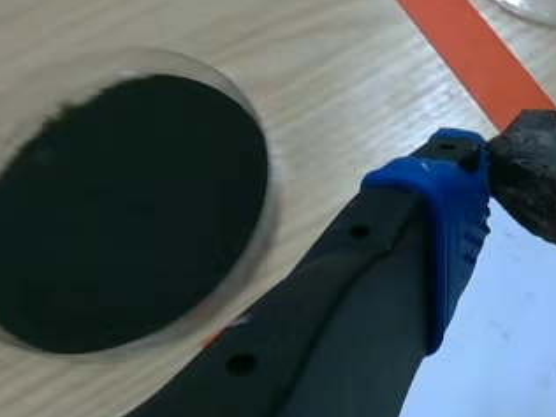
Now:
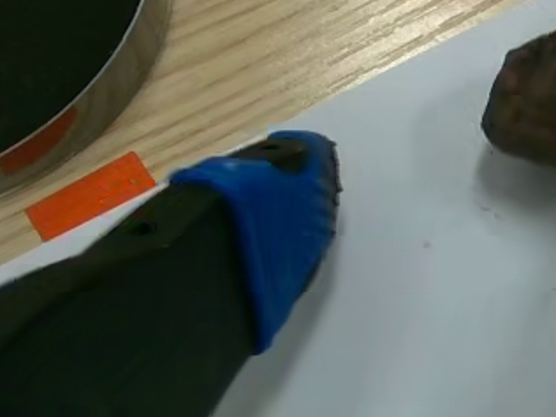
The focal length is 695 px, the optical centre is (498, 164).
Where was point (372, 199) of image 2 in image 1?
hidden
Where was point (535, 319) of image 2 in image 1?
[535, 395]
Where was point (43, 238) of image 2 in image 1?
hidden
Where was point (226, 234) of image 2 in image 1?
on the gripper
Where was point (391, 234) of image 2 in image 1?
hidden
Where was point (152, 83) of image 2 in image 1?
[272, 251]
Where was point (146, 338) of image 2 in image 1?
on the gripper
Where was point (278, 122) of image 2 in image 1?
hidden
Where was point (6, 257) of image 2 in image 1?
hidden
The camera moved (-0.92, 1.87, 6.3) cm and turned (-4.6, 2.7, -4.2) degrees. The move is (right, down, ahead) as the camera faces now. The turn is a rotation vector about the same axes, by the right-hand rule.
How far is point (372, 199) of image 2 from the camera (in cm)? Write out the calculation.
In image 1: hidden, so can't triangulate
Estimated depth ≈ 12.3 cm
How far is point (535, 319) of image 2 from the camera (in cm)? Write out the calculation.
In image 1: (535, 395)
Lens distortion: small
With the camera's turn undone = (535, 395) rotated by (4.6, -2.7, 4.2) degrees = (487, 335)
Parallax in x = 487 − 535 = -48 px
Pixels from centre = 487 − 498 = -11 px
Depth = (focal length × move right − pixels from centre × move ahead) / parallax = (695 × (-0.92) − (-11) × 6.3) / (-48) = (-639.4 − (-69.3)) / (-48) = -570.1 / (-48) = 11.9 cm
